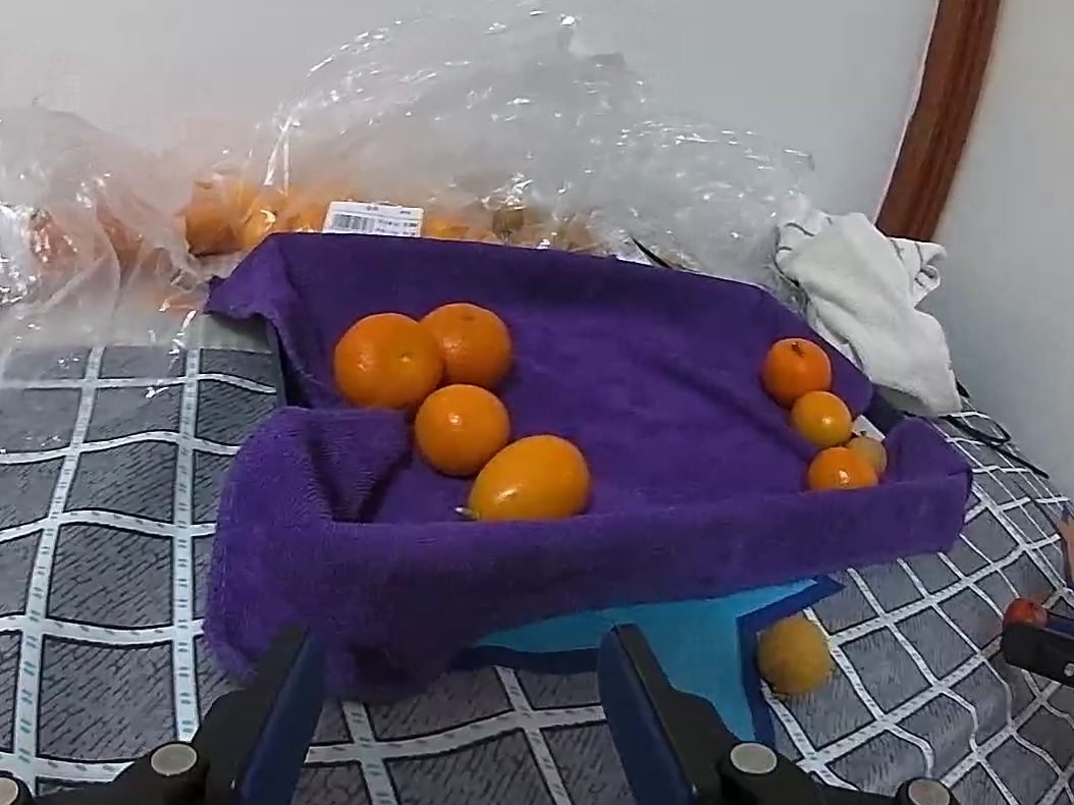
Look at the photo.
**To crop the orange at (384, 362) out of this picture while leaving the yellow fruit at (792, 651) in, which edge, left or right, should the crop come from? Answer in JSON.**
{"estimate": "left"}

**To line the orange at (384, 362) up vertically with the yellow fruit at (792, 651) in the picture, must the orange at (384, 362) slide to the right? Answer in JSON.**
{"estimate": "yes"}

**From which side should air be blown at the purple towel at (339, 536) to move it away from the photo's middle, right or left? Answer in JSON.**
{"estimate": "right"}

